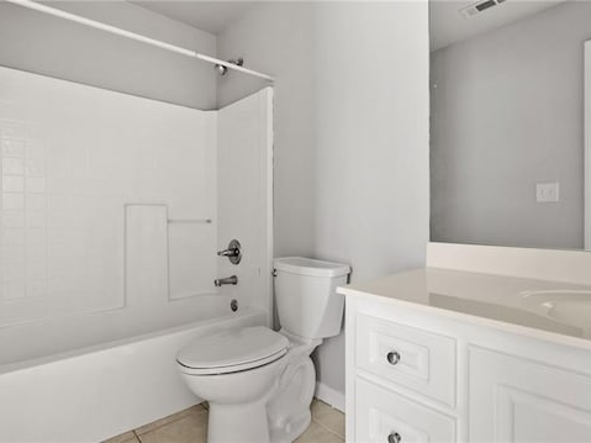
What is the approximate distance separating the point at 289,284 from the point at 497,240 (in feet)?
2.82

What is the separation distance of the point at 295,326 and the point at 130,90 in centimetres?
185

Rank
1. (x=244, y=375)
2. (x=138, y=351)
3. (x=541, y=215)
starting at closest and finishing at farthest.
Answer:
1. (x=541, y=215)
2. (x=244, y=375)
3. (x=138, y=351)

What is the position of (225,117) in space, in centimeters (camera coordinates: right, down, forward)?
(-47, -69, 236)

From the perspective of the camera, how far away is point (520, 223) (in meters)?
1.08

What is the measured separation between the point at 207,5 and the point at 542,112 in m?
2.10

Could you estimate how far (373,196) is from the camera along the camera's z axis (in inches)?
59.2

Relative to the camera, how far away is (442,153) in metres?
1.29

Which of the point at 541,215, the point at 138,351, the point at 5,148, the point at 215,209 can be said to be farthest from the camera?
the point at 215,209

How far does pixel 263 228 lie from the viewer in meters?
1.97

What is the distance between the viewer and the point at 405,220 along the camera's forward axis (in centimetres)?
139

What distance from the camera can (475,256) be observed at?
1146mm

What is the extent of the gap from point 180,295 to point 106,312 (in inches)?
17.6

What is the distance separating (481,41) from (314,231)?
1.04 meters

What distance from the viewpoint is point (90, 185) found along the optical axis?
6.79 ft

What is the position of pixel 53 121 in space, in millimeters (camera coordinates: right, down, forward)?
(-1336, -552, 1962)

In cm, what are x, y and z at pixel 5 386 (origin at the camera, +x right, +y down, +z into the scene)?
(-103, 59, 126)

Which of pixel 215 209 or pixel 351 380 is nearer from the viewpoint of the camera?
pixel 351 380

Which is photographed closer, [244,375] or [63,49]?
[244,375]

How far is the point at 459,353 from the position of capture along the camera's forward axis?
2.29 feet

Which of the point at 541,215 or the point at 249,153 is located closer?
the point at 541,215

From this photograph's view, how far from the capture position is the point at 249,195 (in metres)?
2.13

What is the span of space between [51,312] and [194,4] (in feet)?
6.70
